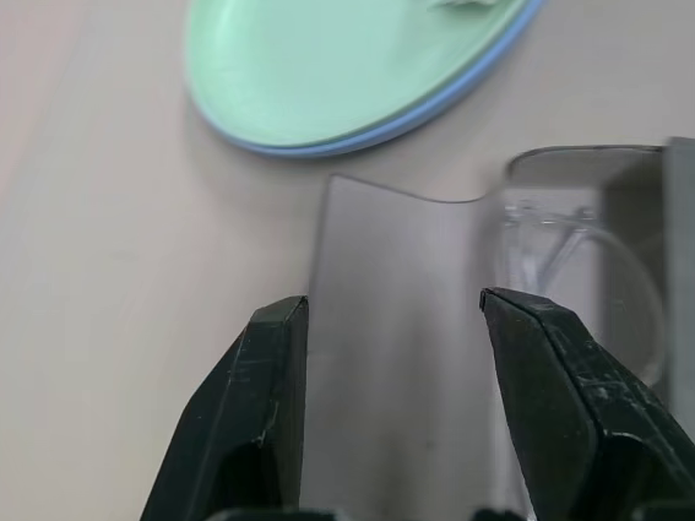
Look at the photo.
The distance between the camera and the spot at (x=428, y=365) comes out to 0.148 m.
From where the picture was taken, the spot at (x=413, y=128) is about 0.192 m away.
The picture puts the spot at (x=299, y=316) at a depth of 0.093 m.
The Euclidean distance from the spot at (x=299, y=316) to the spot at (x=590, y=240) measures 0.105 m.
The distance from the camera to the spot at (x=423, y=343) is 0.152 m.
